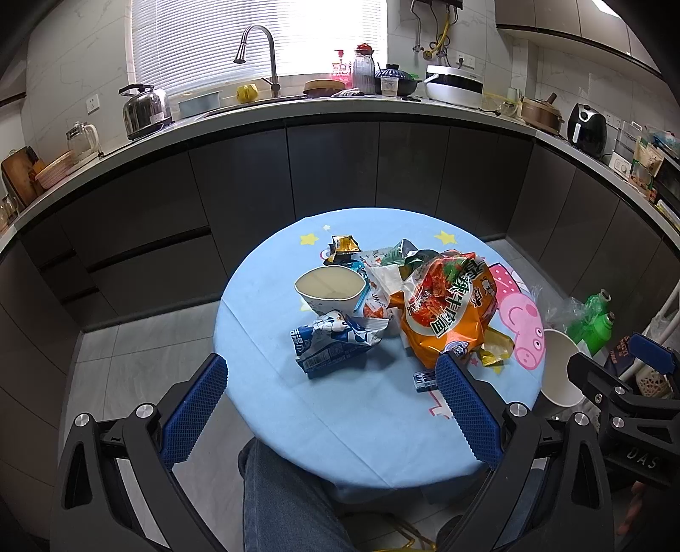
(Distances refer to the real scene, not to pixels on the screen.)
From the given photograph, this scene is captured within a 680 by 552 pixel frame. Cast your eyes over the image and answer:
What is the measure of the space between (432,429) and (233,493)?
75.0 centimetres

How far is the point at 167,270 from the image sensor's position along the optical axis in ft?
3.174

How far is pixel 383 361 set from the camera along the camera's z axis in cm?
33.0

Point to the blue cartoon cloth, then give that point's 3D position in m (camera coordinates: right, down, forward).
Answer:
(264, 323), at (-0.104, 0.056, 0.378)

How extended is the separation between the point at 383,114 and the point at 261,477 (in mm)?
1065

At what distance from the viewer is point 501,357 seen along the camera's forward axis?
0.303 metres

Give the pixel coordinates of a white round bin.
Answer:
(561,367)

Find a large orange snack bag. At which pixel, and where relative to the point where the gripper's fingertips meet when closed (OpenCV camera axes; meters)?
(446, 310), offset (0.140, -0.004, 0.170)

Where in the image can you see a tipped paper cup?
(330,289)

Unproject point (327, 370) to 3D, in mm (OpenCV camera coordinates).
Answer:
(-7, 108, 323)

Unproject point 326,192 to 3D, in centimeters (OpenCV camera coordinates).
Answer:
(-2.8, -36.0, 96.2)

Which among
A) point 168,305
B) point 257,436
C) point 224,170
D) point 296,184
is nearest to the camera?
point 257,436

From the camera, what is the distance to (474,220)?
130.7 cm

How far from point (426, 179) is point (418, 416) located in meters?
1.038

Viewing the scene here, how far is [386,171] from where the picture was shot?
0.964m

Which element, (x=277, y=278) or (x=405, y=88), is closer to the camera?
(x=277, y=278)

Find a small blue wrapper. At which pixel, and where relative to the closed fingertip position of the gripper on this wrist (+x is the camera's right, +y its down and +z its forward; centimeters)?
(425, 379), offset (11.3, 8.0, 16.2)

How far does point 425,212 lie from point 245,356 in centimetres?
110.0

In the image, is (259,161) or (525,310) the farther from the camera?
(259,161)

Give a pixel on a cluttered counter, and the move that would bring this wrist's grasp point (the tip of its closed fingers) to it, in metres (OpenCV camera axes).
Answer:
[340, 106], offset (0.024, -0.643, 0.607)

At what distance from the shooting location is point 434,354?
0.885 feet

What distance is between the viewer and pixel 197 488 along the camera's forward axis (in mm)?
589

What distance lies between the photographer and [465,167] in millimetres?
1040
